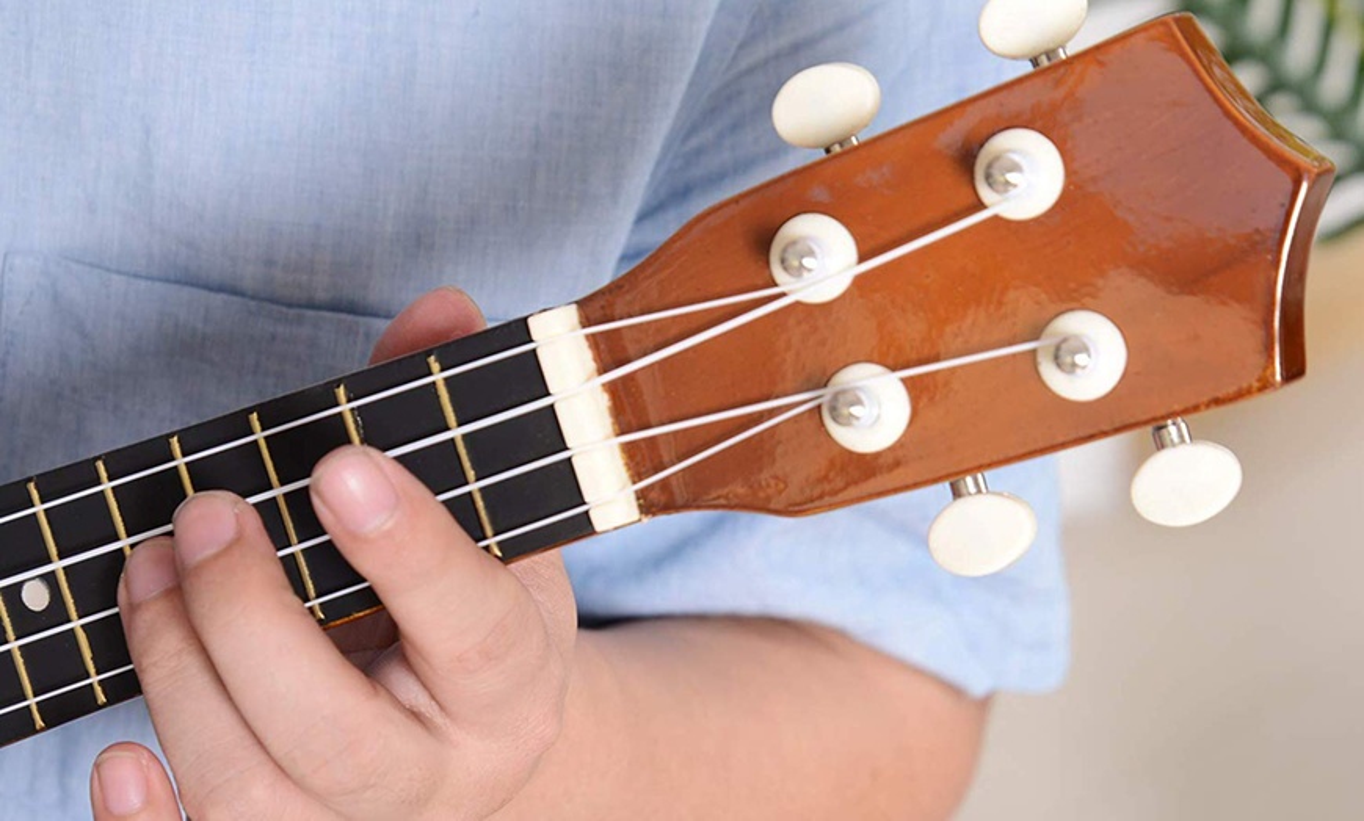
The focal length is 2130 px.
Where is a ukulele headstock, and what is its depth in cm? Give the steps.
Location: (993, 282)
Opposite edges: (616, 414), (1331, 169)
Span in the image = sqrt((1331 - 616)^2 + (414 - 169)^2) = 756 px
Actual span: about 11.5 cm
Distance = focal length * actual span / span in the image = 2130 * 11.5 / 756 = 32.4 cm
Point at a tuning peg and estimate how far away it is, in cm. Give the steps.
Location: (1184, 478)
Opposite edges: (1132, 500), (1236, 458)
Span in the image = sqrt((1236 - 1132)^2 + (500 - 458)^2) = 112 px
Actual span: about 1.7 cm
Distance = focal length * actual span / span in the image = 2130 * 1.7 / 112 = 32.3 cm
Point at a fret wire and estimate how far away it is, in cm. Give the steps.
Location: (66, 596)
Opposite edges: (30, 481), (102, 704)
Span in the image = sqrt((102 - 30)^2 + (704 - 481)^2) = 234 px
Actual span: about 3.9 cm
Distance = focal length * actual span / span in the image = 2130 * 3.9 / 234 = 35.5 cm
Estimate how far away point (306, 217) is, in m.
0.42
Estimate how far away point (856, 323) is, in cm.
33.0
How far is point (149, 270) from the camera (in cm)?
42.3
